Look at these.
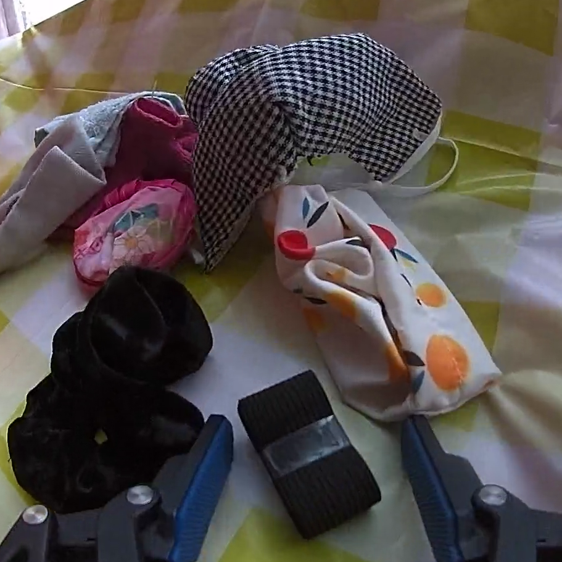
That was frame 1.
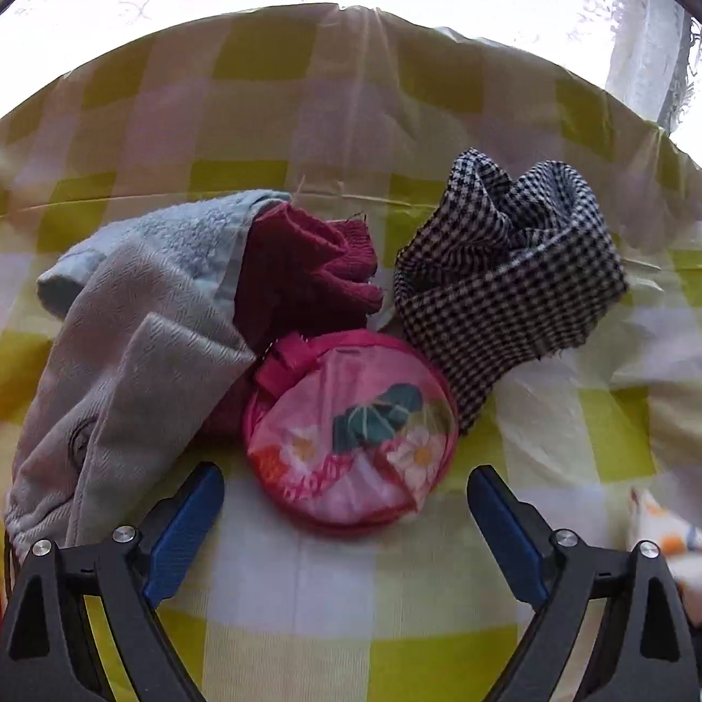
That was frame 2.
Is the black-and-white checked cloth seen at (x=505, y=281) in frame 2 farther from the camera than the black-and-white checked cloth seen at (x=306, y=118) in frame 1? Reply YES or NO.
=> NO
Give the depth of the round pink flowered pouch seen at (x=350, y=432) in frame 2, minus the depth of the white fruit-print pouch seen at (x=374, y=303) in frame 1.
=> -2.1 centimeters
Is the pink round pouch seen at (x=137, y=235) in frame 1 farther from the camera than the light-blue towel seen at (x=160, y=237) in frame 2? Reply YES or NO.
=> YES
